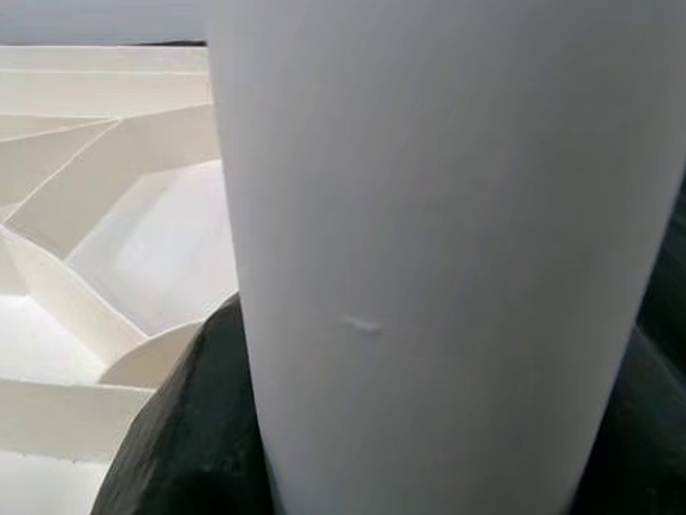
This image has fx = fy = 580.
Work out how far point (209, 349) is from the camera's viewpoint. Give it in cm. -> about 6.6 cm
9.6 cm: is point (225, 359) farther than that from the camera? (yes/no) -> no
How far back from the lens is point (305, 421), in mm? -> about 54 mm
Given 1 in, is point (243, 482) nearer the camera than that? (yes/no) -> no
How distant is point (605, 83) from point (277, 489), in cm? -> about 4.9 cm
